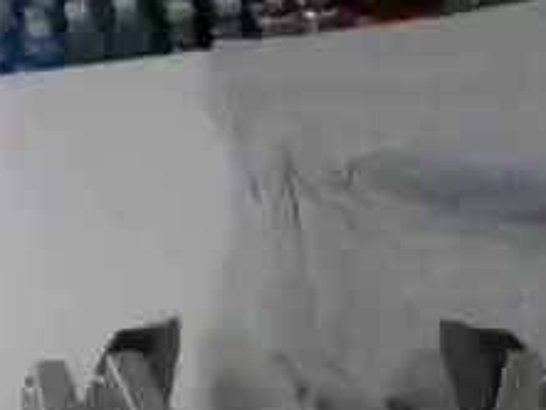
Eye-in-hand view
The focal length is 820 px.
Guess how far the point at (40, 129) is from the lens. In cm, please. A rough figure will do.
39 cm.
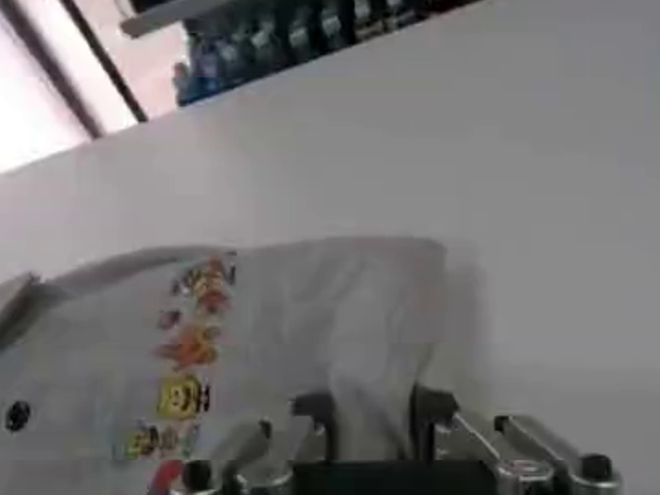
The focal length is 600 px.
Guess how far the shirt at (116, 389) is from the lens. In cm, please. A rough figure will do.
27 cm.
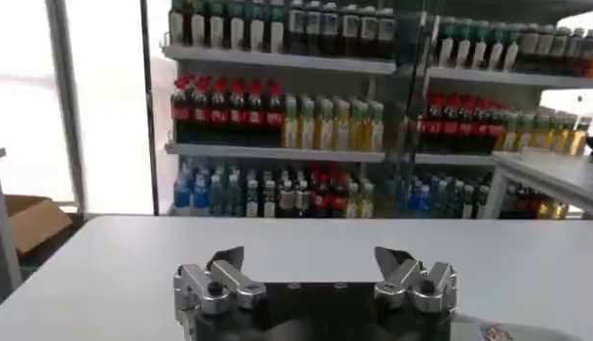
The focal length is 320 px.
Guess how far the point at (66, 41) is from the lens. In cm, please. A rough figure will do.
159 cm.
